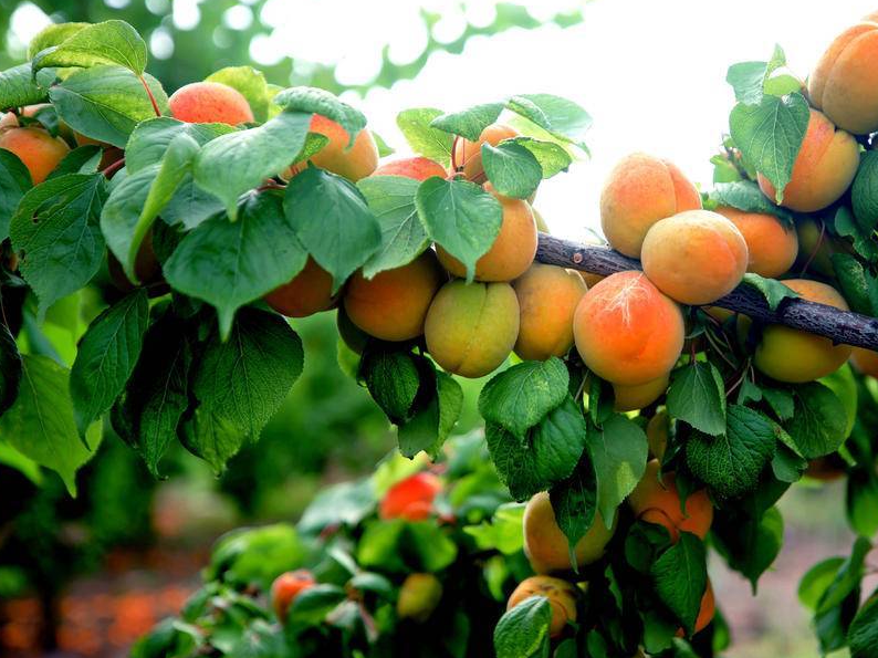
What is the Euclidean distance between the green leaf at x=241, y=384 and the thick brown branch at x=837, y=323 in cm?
28.1 centimeters

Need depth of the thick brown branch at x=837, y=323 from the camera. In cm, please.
52.8 centimeters

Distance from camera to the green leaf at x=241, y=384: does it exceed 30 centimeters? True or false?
true

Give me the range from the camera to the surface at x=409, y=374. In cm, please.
53.3 centimeters

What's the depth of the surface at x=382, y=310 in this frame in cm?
51.4 centimeters

